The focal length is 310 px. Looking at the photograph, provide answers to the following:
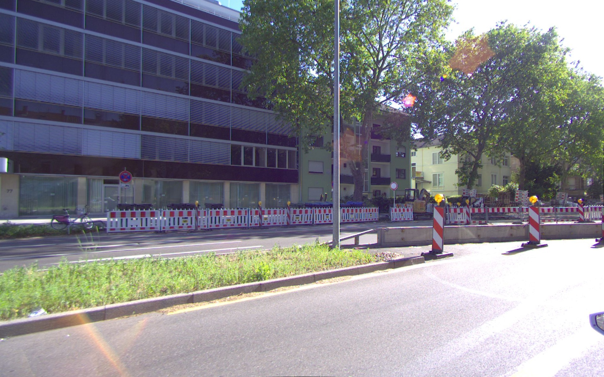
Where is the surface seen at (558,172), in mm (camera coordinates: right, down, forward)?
(43802, -3065, 53352)

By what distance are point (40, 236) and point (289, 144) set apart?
72.4 ft

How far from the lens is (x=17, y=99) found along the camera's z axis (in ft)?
65.7

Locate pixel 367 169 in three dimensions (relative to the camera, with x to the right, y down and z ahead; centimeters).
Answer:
(778, -255, 3818)

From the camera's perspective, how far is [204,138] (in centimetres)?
2648

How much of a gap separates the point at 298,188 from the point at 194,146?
36.9 ft

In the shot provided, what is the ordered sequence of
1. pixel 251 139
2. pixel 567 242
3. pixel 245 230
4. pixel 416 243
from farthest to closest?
pixel 251 139, pixel 245 230, pixel 567 242, pixel 416 243

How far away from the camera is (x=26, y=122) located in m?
20.2

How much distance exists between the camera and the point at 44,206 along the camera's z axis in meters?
21.5

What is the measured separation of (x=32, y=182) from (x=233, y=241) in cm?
1981

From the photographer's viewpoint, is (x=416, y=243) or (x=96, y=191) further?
(x=96, y=191)

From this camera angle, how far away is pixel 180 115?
83.6ft

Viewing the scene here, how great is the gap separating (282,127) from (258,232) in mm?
19020

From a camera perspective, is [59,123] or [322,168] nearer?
[59,123]

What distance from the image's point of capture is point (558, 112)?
109 ft

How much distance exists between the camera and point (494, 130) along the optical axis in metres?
35.2

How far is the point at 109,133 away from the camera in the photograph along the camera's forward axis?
22705mm

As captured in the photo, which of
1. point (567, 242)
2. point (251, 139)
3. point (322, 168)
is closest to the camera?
point (567, 242)

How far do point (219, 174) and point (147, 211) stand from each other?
1333 centimetres

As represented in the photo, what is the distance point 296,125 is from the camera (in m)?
25.4

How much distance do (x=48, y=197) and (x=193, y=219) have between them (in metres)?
14.1

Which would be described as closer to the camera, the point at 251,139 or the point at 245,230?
the point at 245,230

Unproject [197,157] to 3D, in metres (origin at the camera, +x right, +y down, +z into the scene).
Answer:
(-9.07, -2.71, 26.19)
